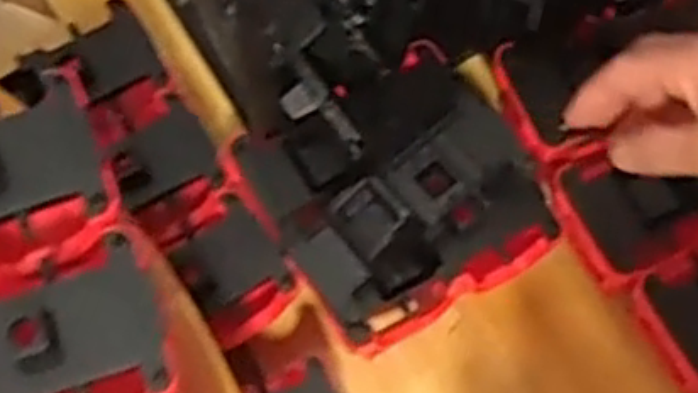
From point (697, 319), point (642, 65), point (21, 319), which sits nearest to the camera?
point (21, 319)

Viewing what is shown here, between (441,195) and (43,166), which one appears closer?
(43,166)

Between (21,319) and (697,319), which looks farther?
(697,319)

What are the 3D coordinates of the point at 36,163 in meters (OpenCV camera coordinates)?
(-0.140, -0.015, 0.476)

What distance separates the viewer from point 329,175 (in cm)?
68.2

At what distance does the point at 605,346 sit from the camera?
723mm

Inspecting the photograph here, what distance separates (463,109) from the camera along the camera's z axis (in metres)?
0.657

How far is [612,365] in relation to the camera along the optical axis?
2.357ft

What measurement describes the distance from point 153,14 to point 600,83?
418mm

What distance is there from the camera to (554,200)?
658 mm

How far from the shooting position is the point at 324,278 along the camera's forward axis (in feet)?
2.140

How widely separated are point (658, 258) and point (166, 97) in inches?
12.83

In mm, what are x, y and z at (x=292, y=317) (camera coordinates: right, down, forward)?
(-39, 83, 730)

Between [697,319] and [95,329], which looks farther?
[697,319]

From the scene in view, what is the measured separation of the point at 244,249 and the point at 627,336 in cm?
26.8

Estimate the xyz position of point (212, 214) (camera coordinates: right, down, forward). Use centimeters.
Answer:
(-8.7, 1.1, 67.6)

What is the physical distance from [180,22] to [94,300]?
0.400m

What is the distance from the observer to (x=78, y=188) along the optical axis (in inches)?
18.52

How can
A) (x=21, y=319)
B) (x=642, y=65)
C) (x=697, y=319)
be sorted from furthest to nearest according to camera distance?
(x=697, y=319) > (x=642, y=65) > (x=21, y=319)

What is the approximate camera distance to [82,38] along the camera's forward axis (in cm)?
70.7

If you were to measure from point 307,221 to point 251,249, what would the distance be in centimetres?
3.9

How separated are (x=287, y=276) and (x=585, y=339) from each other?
8.60 inches

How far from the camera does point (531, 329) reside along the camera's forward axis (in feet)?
2.393
